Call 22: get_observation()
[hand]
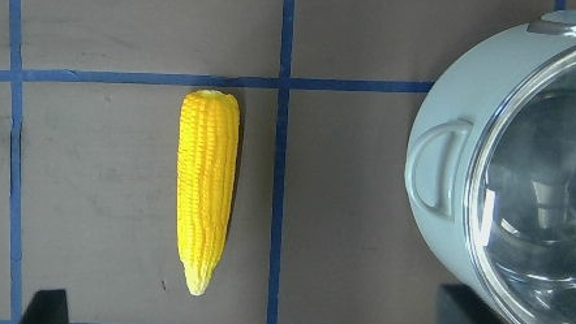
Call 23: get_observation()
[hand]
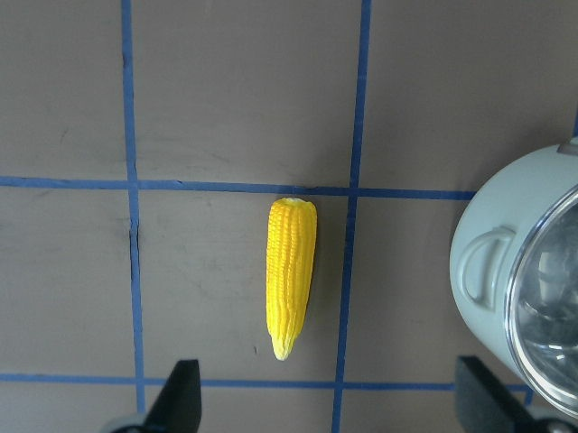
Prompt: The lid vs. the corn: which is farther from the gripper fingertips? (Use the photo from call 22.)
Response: lid

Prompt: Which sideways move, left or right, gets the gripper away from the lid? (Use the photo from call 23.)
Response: left

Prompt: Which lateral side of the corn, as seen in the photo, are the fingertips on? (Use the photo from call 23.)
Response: right

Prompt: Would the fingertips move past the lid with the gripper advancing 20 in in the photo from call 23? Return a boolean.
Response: True

